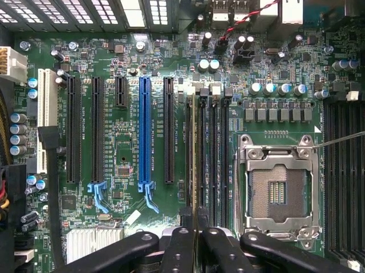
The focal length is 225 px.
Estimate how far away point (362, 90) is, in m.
0.203
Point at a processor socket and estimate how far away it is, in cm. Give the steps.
Pixel: (279, 187)
Edge pixels: (245, 192), (318, 190)
Size in the image = sqrt((318 - 245)^2 + (192 - 190)^2) = 73 px
Real size ≈ 6.6 cm
Distance from the camera = focal length * real size / size in the image = 225 * 6.6 / 73 = 20.3 cm
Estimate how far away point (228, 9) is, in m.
0.186
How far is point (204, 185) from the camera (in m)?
0.194
